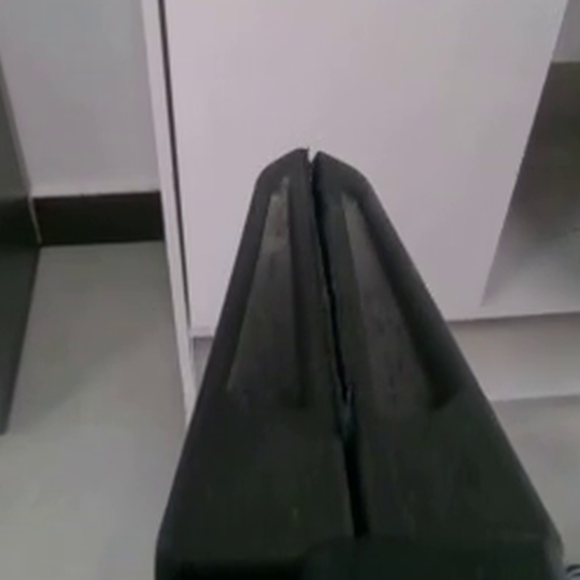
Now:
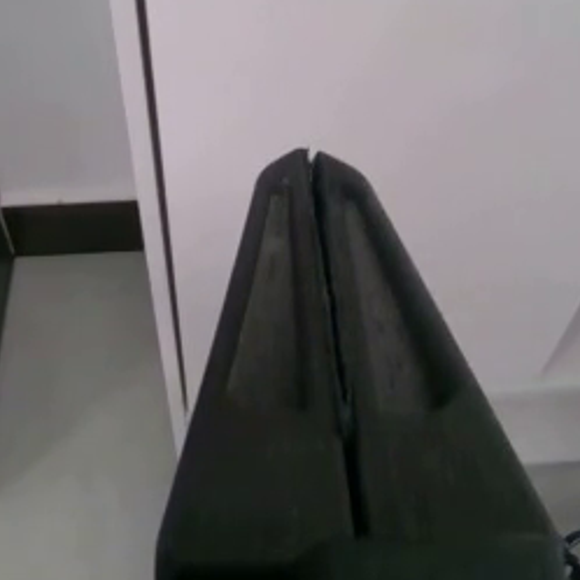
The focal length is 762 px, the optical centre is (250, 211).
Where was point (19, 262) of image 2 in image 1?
[44, 251]
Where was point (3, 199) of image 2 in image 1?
[34, 190]
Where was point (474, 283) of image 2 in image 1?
[416, 199]
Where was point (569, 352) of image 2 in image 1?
[511, 288]
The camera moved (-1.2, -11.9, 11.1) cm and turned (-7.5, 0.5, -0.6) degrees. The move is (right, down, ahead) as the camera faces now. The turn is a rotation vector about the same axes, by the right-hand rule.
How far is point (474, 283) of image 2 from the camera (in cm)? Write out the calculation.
In image 1: (416, 199)
Lens distortion: small
Without the rotation = (416, 199) rotated by (7.5, -0.5, 0.6) degrees = (411, 100)
Disparity in y = 100 - 283 = -183 px
Pixels from centre = 100 - 211 = -111 px
Depth = (focal length × move down - pixels from centre × move ahead) / disparity = (762 × (-11.9) - (-111) × 11.1) / (-183) = (-9067.8 - (-1232.1)) / (-183) = -7835.7 / (-183) = 42.8 cm
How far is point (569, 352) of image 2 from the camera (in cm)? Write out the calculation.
In image 1: (511, 288)
Lens distortion: small
Without the rotation = (511, 288) rotated by (7.5, -0.5, 0.6) degrees = (502, 191)
Disparity in y = 191 - 352 = -161 px
Pixels from centre = 191 - 211 = -20 px
Depth = (focal length × move down - pixels from centre × move ahead) / disparity = (762 × (-11.9) - (-20) × 11.1) / (-161) = (-9067.8 - (-222)) / (-161) = -8845.8 / (-161) = 54.9 cm
